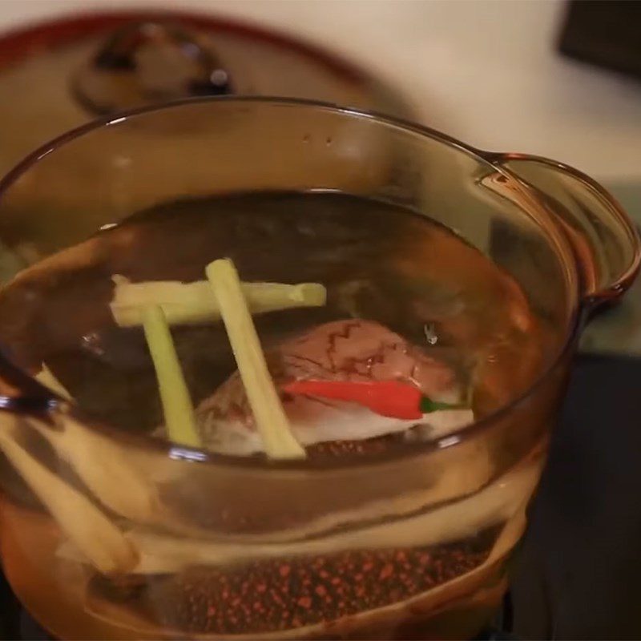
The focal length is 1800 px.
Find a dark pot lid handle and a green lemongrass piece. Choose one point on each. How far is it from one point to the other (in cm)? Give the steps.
Dark pot lid handle: pixel (149, 68), depth ≈ 89.5 cm
Green lemongrass piece: pixel (203, 299), depth ≈ 68.0 cm
Difference across the image ≈ 12.4 cm
Depth difference = 89.5 − 68.0 = 21.5 cm
Total distance = √(difference across the image² + depth difference²) = √(12.4² + 21.5²) = 24.8 cm
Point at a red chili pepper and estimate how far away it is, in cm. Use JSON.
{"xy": [372, 397], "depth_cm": 63.5}
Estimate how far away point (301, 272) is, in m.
0.710
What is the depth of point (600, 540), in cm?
70.1
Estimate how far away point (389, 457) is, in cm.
55.3
